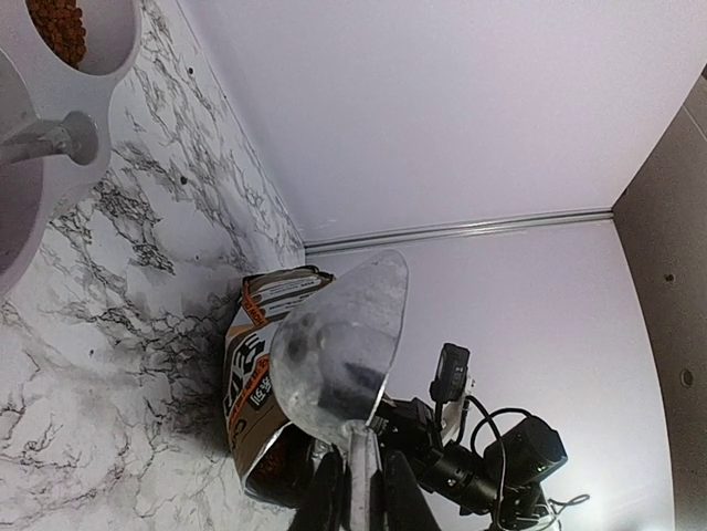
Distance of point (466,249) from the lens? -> 102.4 centimeters
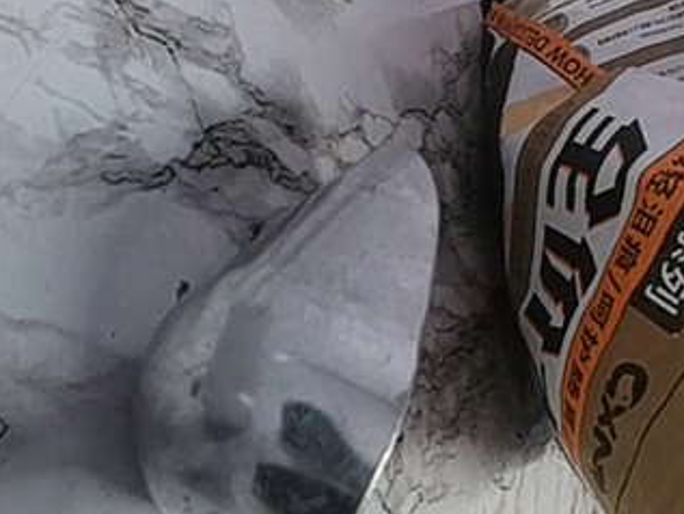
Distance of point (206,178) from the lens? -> 16.0 centimeters
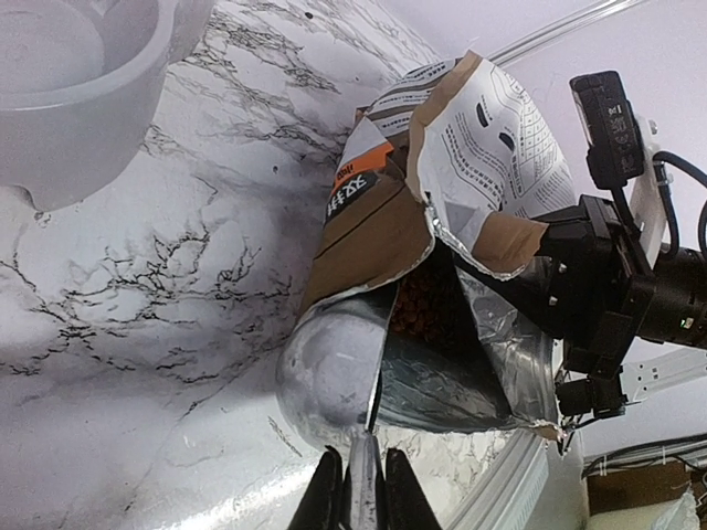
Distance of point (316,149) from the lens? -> 26.9 centimeters
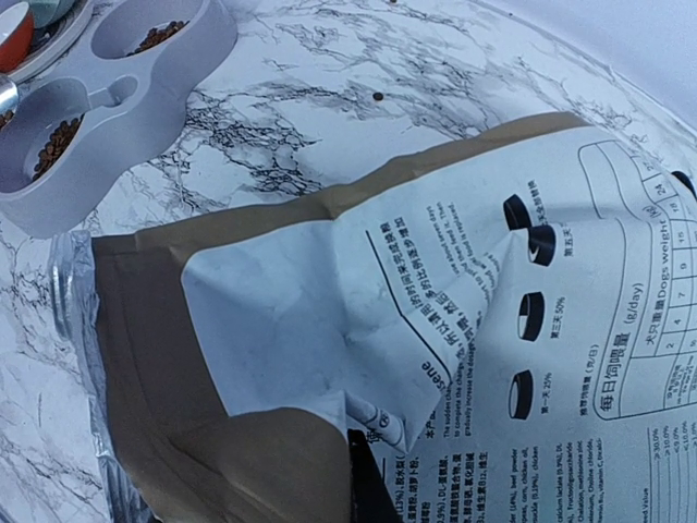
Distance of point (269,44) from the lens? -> 32.6 centimeters
